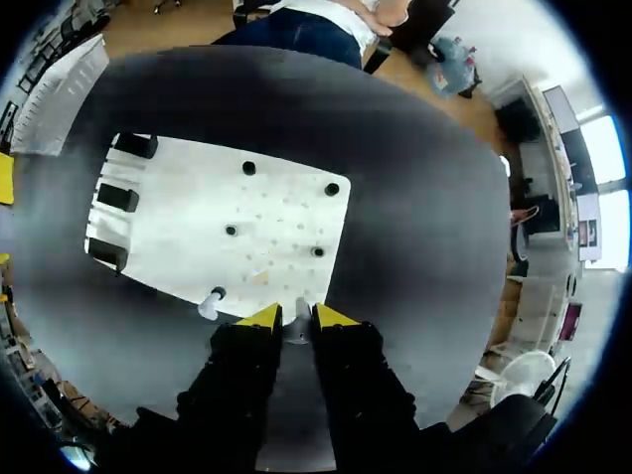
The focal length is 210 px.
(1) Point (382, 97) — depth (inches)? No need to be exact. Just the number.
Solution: 9
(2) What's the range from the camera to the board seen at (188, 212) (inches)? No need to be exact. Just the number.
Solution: 7
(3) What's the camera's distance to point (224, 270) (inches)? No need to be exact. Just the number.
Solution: 7
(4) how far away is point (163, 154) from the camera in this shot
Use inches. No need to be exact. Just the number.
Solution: 6
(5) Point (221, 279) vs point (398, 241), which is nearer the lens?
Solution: point (221, 279)
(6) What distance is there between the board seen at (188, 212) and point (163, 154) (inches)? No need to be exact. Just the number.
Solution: 3
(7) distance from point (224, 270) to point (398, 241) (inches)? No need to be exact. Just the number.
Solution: 7
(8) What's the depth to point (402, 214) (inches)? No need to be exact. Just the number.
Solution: 9
